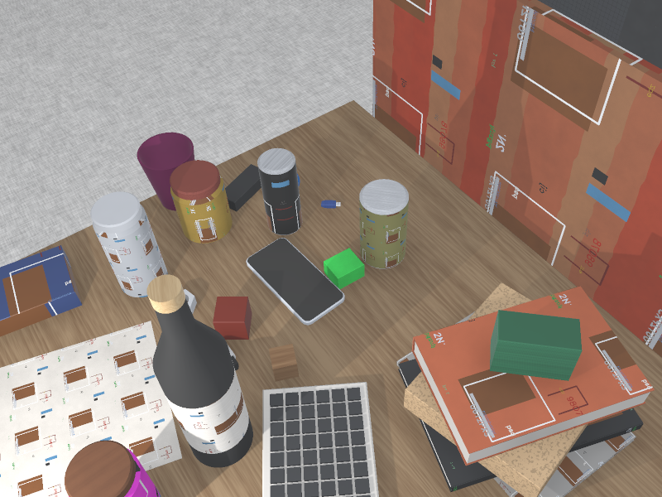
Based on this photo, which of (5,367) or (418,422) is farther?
(5,367)

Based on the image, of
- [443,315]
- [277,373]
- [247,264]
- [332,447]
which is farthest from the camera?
[247,264]

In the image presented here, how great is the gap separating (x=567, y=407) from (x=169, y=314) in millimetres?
427

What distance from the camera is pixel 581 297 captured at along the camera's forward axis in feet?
2.64

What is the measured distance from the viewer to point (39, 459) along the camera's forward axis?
2.649 feet

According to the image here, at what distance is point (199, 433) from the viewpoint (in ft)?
2.37

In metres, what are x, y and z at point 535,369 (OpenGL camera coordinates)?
(0.221, -0.130, -0.728)

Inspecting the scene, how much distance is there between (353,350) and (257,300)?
0.16 metres

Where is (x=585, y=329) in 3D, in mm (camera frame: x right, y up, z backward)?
(293, -93, -777)

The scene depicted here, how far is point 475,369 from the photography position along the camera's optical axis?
750mm

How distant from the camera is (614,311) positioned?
0.98m

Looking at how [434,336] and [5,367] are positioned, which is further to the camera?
[5,367]

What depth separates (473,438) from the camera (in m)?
0.70

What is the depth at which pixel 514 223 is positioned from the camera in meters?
1.08

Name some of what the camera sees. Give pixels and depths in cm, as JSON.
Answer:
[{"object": "cube", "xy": [232, 317], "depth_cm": 87.7}, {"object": "bottle", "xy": [199, 378], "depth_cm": 64.5}, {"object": "jar", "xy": [127, 241], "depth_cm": 86.1}, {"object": "cup", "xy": [162, 157], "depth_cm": 105.6}]

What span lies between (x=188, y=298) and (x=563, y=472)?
0.53 metres

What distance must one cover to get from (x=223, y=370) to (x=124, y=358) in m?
0.29

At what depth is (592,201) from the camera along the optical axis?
90.7cm
